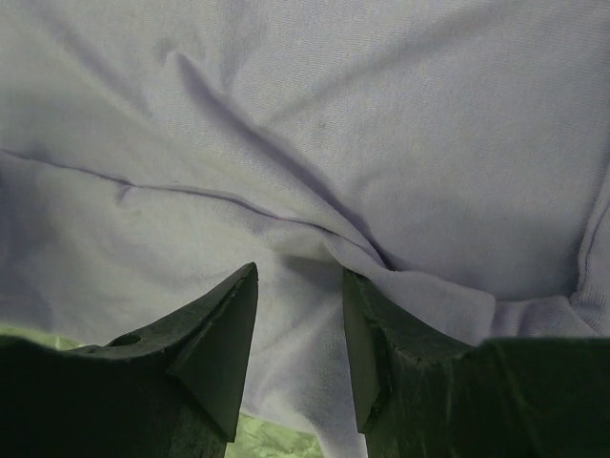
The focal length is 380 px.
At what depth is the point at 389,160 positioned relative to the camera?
0.13 metres

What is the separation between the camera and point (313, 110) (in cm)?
13.5

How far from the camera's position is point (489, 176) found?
0.12 m

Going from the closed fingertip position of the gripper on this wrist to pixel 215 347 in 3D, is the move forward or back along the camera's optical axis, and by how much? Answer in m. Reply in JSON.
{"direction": "back", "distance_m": 0.059}

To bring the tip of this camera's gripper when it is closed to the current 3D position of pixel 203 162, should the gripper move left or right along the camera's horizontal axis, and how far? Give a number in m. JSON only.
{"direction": "left", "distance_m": 0.042}

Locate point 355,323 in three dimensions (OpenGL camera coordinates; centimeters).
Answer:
(1.2, -2.7, -10.6)

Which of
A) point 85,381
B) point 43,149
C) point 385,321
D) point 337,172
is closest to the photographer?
point 85,381

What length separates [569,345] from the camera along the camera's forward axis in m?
0.03

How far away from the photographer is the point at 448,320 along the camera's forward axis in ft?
0.42

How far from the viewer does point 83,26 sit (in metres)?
0.17

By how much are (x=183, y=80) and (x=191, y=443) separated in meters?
0.14

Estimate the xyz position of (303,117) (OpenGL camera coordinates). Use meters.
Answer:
(-0.003, 0.040, -0.138)

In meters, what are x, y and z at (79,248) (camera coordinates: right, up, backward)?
(-0.137, -0.013, -0.219)

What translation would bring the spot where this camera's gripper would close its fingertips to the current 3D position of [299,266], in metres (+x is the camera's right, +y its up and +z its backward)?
(0.000, 0.002, -0.008)

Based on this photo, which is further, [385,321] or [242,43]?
[242,43]

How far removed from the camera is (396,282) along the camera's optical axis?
0.438 ft

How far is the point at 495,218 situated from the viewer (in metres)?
0.12

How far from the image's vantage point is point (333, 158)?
13.8 centimetres

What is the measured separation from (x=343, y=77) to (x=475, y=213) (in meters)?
0.06

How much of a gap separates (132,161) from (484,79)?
15.8cm

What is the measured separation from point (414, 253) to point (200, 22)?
122 millimetres

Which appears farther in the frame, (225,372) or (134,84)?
(134,84)

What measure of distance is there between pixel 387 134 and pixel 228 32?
0.07 metres

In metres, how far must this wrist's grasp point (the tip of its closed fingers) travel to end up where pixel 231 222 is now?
0.04

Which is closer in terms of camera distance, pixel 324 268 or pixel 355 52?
pixel 355 52

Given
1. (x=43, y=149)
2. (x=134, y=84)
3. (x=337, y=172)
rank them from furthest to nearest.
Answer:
(x=43, y=149) → (x=134, y=84) → (x=337, y=172)

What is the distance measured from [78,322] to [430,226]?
0.23 meters
